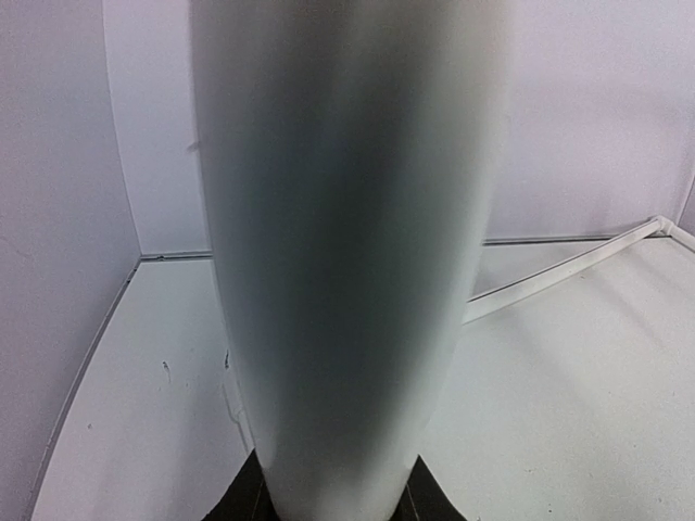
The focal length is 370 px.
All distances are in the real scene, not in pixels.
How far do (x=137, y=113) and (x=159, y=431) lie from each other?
0.388 metres

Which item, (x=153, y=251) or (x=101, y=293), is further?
(x=153, y=251)

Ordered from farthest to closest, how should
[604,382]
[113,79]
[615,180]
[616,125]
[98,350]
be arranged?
[615,180] > [616,125] > [113,79] > [98,350] > [604,382]

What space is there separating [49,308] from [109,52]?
327mm

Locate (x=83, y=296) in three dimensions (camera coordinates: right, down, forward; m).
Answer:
(-0.290, 0.049, 0.350)

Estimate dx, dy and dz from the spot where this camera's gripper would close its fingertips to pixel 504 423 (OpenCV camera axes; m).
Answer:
(0.143, 0.095, 0.181)

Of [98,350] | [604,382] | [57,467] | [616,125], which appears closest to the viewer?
[57,467]

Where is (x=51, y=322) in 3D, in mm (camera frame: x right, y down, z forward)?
(-282, 68, 285)

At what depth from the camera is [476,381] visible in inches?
12.53

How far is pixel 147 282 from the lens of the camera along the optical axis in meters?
0.441

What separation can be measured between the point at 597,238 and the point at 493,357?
1.585 ft

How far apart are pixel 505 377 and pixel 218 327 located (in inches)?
11.79

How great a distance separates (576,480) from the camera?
8.52 inches

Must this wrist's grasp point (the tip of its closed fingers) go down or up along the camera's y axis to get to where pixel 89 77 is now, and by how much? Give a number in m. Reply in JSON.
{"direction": "up", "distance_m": 0.263}

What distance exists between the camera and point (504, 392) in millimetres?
304

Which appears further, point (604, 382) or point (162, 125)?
point (162, 125)

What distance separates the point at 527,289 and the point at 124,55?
59.7cm

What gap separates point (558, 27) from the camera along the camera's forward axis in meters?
0.408

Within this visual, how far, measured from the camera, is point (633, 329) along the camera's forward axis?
0.362 metres

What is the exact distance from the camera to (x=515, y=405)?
29.0cm

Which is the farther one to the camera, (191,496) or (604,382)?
(604,382)

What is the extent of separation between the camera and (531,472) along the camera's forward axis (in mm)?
231

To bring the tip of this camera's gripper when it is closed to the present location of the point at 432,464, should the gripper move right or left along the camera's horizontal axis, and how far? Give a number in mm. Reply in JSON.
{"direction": "right", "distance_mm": 73}

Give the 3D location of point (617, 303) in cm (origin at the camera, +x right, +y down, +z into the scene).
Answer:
(38.5, 6.8, 40.8)

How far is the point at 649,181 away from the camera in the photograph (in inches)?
22.58

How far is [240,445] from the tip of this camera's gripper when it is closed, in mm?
209

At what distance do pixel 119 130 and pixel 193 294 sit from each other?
0.819ft
